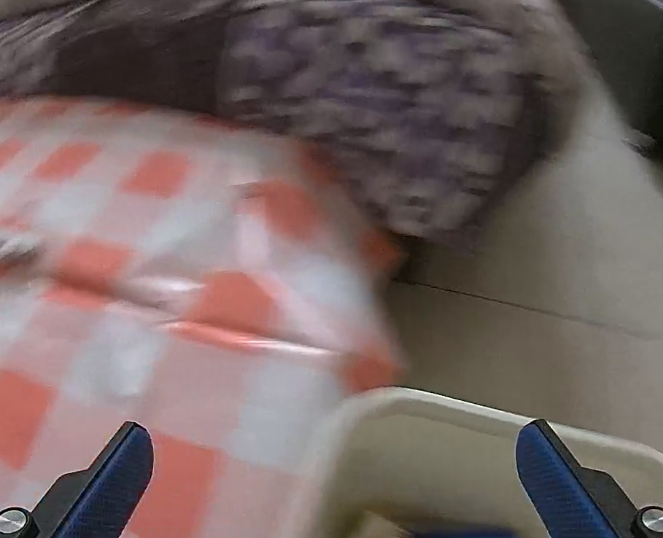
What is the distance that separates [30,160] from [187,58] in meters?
0.193

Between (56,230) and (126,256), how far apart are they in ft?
0.256

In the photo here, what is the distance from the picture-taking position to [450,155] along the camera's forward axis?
1.256 ft

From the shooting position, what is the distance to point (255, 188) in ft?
1.143

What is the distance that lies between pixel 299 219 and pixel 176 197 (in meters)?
0.098

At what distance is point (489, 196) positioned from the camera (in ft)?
1.425

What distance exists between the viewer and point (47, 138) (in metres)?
0.403

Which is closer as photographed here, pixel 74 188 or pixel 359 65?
pixel 74 188

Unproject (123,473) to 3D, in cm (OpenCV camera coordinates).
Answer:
(-4.8, 4.6, 8.7)

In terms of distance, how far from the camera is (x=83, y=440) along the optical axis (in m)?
0.207

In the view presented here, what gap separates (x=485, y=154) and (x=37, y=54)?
1.849 feet

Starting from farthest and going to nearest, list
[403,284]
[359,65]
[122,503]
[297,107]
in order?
[403,284] → [297,107] → [359,65] → [122,503]

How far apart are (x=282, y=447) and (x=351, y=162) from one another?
0.291 metres

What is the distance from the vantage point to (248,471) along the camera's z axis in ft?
0.661

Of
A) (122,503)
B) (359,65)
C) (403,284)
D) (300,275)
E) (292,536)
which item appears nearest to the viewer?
(122,503)

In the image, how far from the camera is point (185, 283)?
0.279 metres

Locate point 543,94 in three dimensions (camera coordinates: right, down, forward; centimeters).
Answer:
(22.8, -19.4, 42.4)

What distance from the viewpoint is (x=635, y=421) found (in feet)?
1.561

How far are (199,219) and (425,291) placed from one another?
37.8cm

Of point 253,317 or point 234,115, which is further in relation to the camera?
point 234,115

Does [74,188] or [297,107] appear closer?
[74,188]

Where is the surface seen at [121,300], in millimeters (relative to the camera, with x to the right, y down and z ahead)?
(-136, 19, 269)

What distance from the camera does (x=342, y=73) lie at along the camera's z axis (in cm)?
39.0
